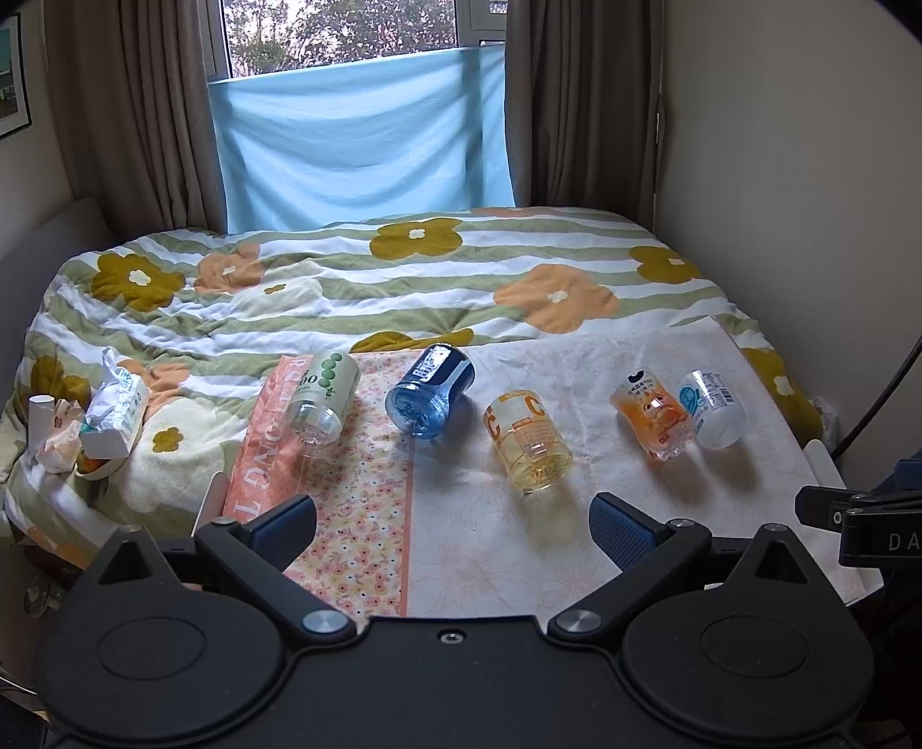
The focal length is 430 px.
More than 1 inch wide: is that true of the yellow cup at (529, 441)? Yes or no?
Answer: yes
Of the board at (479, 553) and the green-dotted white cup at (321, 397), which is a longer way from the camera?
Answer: the green-dotted white cup
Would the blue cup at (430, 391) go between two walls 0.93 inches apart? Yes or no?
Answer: no
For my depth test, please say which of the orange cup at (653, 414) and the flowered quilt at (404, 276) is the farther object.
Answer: the flowered quilt
